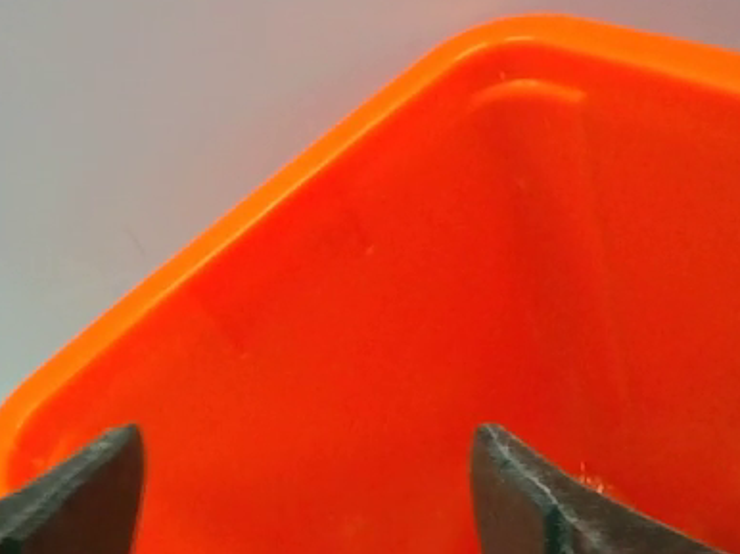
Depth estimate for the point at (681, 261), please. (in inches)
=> About 12.7 inches.
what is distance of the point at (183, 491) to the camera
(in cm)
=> About 29.7 centimeters.
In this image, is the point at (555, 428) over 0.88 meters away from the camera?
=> No.
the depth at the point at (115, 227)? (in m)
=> About 0.407 meters.
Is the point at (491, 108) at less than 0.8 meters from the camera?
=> Yes.
